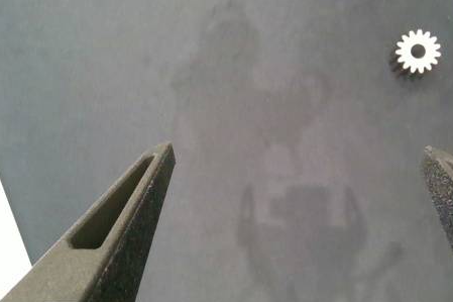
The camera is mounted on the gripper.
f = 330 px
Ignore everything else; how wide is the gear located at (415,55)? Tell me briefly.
Somewhere near 4.3cm.
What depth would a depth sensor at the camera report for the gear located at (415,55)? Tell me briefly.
About 33.0cm from the camera.
